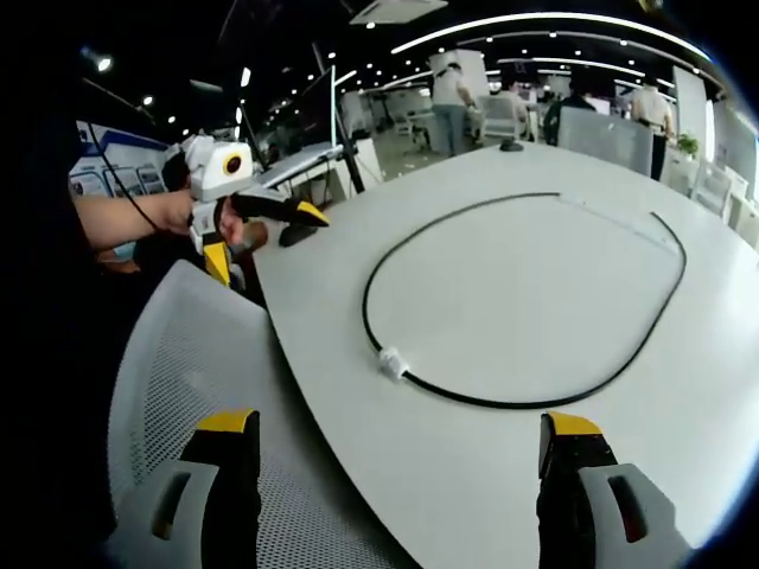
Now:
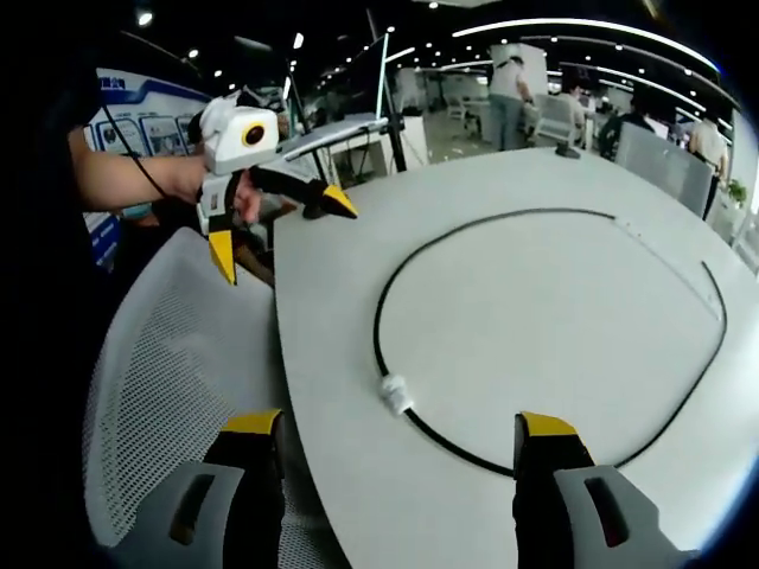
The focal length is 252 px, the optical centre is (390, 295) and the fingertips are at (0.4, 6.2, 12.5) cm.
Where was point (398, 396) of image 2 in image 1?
[395, 362]
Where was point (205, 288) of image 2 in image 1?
[205, 312]
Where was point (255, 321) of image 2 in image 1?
[254, 337]
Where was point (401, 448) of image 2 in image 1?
[406, 405]
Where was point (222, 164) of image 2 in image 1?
[208, 191]
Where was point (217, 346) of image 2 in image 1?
[225, 361]
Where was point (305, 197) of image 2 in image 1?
[281, 215]
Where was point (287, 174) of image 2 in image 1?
[264, 197]
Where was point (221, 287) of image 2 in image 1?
[219, 310]
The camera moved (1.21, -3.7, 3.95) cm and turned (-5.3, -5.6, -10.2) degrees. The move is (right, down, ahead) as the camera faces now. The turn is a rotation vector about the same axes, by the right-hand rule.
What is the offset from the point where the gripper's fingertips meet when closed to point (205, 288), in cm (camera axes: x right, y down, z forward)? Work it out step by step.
Match in image 1: (205, 312)
Lens distortion: significant, but it mostly cancels in the depth
With the camera's turn undone = (205, 312) rotated by (5.3, 5.6, 10.2) degrees = (242, 259)
Parallax in x = 242 - 205 = 37 px
Pixels from centre = 242 - 390 = -148 px
Depth = (focal length * move right - pixels from centre * move ahead) / parallax = (252 * 1.21 - (-148) * 3.95) / 37 = (304.92 - (-584.6)) / 37 = 889.52 / 37 = 24.0 cm
Right of the camera ~ -21.9 cm
Down from the camera ~ -0.8 cm
From the fingertips = (right, down, depth) - fingertips = (-21.9, -0.8, 24.0) - (0.4, 6.2, 12.5) = (-22.3, -7.0, 11.5) cm
Between the fingers? no
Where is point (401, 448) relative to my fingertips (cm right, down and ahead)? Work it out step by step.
Match in image 1: (406, 405)
Lens distortion: too large to triangulate
Depth by eye ~ 16.8 cm
Right of the camera ~ 0.8 cm
Down from the camera ~ 11.9 cm
From the fingertips = (right, down, depth) - fingertips = (0.8, 11.9, 16.8) - (0.4, 6.2, 12.5) = (0.4, 5.7, 4.3) cm
Between the fingers? no
